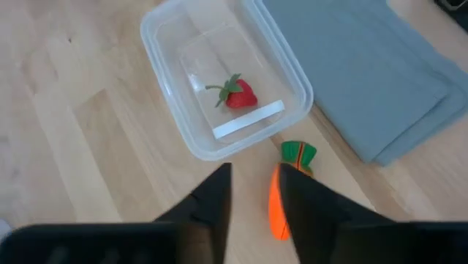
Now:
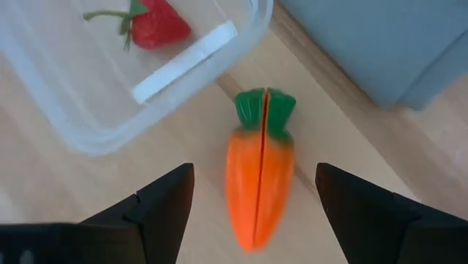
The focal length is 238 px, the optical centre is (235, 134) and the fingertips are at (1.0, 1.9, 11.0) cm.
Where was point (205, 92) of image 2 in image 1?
[261, 141]
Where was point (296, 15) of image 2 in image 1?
[323, 109]
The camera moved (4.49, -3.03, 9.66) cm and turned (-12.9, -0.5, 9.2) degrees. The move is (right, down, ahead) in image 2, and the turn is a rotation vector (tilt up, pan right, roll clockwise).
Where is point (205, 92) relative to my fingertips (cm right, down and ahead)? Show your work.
In image 1: (261, 141)
Lens distortion: small
Without the rotation = (261, 141) rotated by (12.9, 0.5, -9.2) degrees = (260, 82)
Shift in x = 260 - 205 = 55 px
Pixels from centre = 260 - 235 = 25 px
Depth = (focal length * move right - pixels from centre * move ahead) / shift = (238 * 4.49 - 25 * 9.66) / 55 = (1068.62 - 241.5) / 55 = 827.12 / 55 = 15.0 cm
Right of the camera = (x - centre x) * depth / focal length = (205 - 235) * 15.0 / 238 = -1.9 cm
Down from the camera = (y - centre y) * depth / focal length = (92 - 134) * 15.0 / 238 = -2.6 cm
From the fingertips = (right, down, depth) - fingertips = (-1.9, -2.6, 15.0) - (1.0, 1.9, 11.0) = (-2.9, -4.5, 4.0) cm
Between the fingers? no
